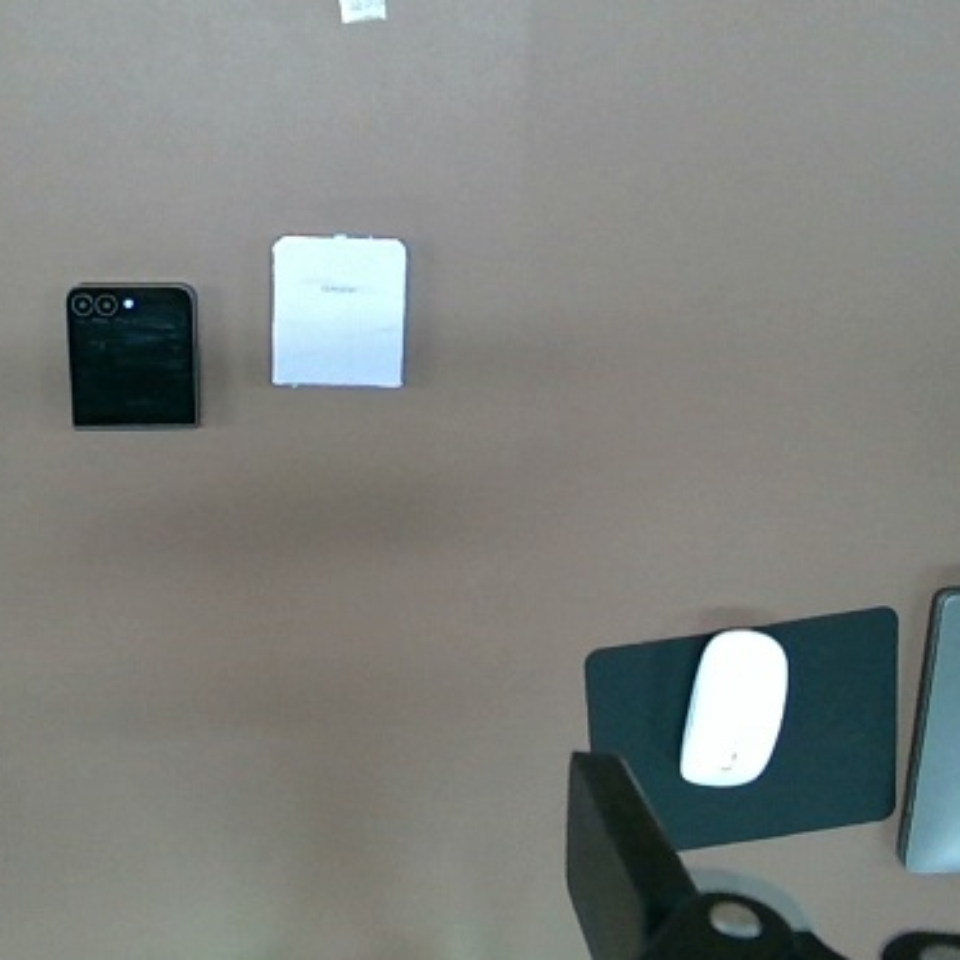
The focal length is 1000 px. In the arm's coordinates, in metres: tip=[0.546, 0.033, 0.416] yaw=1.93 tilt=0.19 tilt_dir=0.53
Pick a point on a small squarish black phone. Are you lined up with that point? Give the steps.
Small squarish black phone: pixel (134, 340)
Spot straight below the gripper: (296, 307)
Gap right in the image ≈ -0.092 m
Gap up in the image ≈ -0.015 m
Image right, in the arm's axes = (cos(yaw), sin(yaw)) = (cos(1.93), sin(1.93)) = (-0.352, 0.936)
Image up, in the arm's axes = (-sin(yaw), cos(yaw)) = (-0.936, -0.352)
Move = gap right · image right + gap up · image up = -0.092 · (-0.352, 0.936) + (-0.015) · (-0.936, -0.352) = (0.046, -0.081) m
Target = tip + move = (0.546, 0.033) + (0.046, -0.081) = (0.592, -0.048) m
Length of the move = √(0.046² + (-0.081)²) = 0.093 m
Lined up (within 0.02 m)? 0.093 ≥ 0.02, so no
